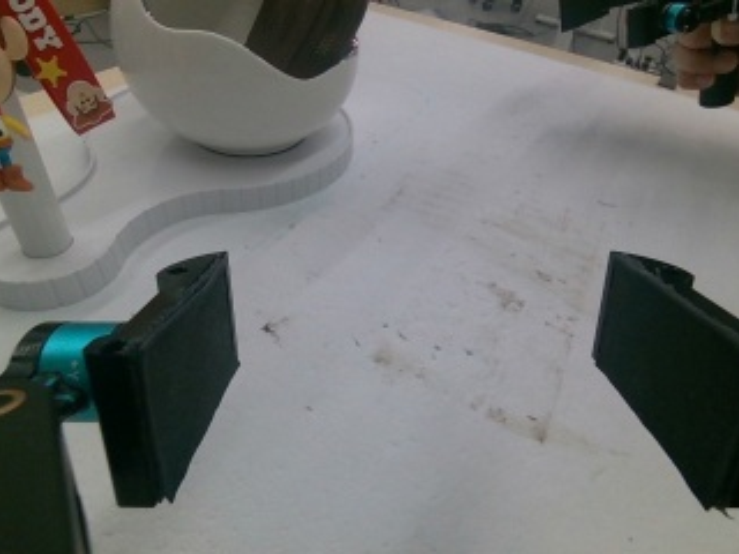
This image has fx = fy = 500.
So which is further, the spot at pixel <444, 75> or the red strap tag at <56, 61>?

spot at pixel <444, 75>

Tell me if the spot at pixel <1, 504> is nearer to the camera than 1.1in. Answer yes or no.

No

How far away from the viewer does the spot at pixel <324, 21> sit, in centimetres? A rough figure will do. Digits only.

26

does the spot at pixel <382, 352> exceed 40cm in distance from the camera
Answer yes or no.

No

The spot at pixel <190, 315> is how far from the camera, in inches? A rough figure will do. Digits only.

3

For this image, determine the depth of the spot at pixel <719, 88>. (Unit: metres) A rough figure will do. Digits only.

0.37

